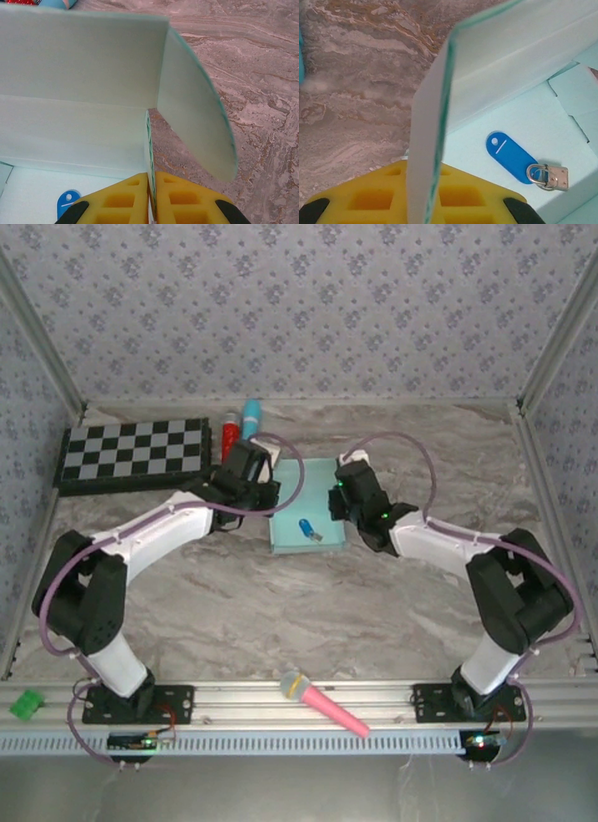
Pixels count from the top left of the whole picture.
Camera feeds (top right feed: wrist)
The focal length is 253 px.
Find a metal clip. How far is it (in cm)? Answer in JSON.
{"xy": [558, 178], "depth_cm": 20.6}
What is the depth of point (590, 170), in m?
0.213
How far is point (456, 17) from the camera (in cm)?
24.8
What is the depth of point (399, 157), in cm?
21.1
